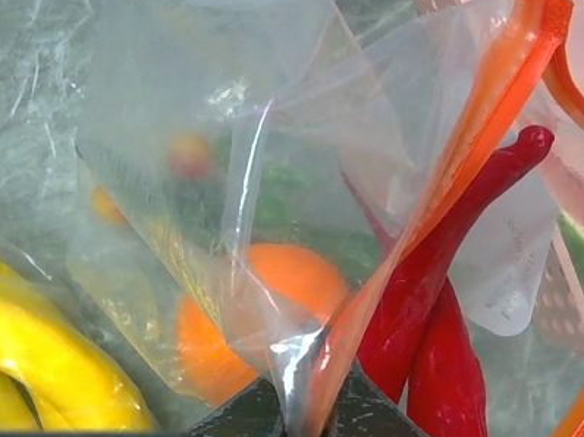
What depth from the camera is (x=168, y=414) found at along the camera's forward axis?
0.324 m

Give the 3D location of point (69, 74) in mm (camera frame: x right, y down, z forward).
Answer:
(-129, -84, 358)

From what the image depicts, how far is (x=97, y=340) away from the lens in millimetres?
331

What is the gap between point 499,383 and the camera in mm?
327

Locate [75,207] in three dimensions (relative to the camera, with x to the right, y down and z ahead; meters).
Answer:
(-0.123, -0.006, 0.343)

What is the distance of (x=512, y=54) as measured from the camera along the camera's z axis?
10.8 centimetres

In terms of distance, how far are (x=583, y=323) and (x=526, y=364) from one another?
0.270 ft

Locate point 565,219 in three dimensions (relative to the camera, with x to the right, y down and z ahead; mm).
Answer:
(147, 0, 297)

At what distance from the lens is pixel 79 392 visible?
26.4cm

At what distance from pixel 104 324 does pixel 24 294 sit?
59 mm

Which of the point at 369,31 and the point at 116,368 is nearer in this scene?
the point at 116,368

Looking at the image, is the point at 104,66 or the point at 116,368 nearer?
the point at 116,368

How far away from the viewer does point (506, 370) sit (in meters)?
0.328

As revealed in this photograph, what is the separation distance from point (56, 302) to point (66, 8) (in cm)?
17.5

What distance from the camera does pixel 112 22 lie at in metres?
0.361

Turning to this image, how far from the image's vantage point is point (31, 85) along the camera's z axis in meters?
0.357

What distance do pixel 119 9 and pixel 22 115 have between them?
0.084 metres

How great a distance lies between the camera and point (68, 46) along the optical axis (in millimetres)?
361
